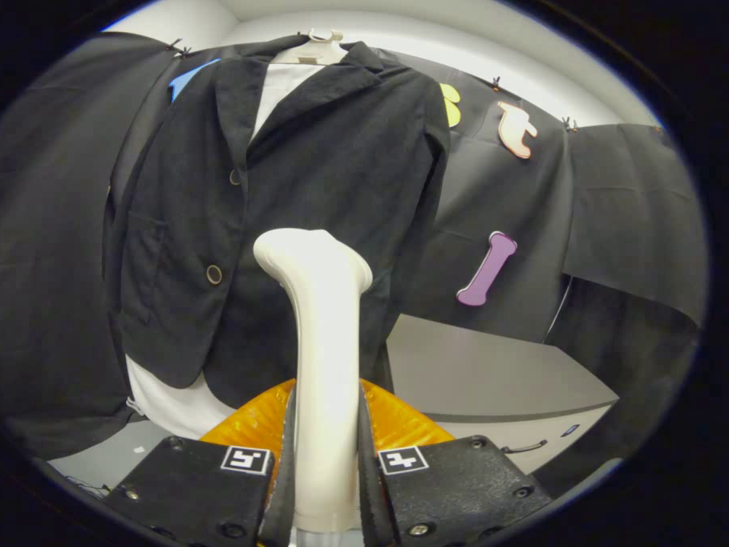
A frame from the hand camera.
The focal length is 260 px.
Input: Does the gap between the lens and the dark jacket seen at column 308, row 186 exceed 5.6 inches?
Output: yes
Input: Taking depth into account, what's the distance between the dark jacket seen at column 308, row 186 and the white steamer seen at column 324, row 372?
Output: 9.1 inches
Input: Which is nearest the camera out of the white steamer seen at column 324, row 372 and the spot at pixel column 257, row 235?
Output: the white steamer seen at column 324, row 372
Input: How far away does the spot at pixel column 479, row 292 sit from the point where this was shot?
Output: 34.3 inches
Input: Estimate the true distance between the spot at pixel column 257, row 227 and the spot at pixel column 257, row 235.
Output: 0.4 inches
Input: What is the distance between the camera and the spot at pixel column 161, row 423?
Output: 11.4 inches
